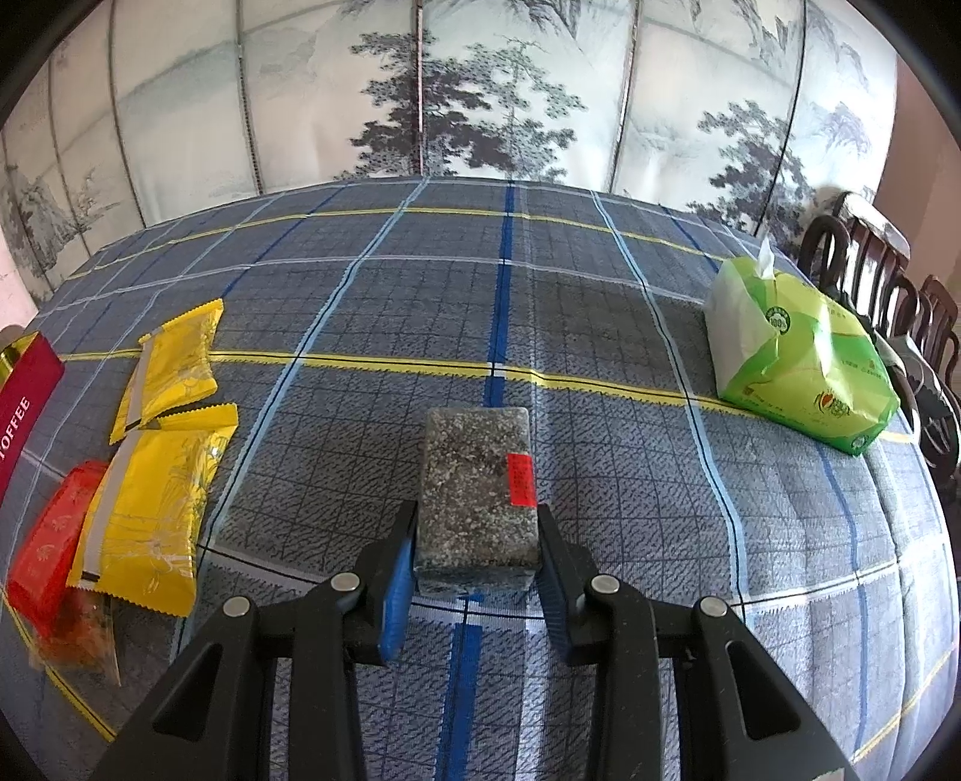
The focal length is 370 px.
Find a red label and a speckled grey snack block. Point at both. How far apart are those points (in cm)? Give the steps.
Red label: pixel (518, 462), depth ≈ 11.1 cm
Speckled grey snack block: pixel (475, 540), depth ≈ 9.5 cm
Offset in the image plane ≈ 2.4 cm
Depth offset = 11.1 - 9.5 = 1.6 cm
Straight-line distance = sqrt(offset in the image plane^2 + depth offset^2) = sqrt(2.4^2 + 1.6^2) = 2.9 cm
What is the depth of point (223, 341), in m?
0.188
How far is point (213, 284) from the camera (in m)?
0.236
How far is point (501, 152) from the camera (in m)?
0.719
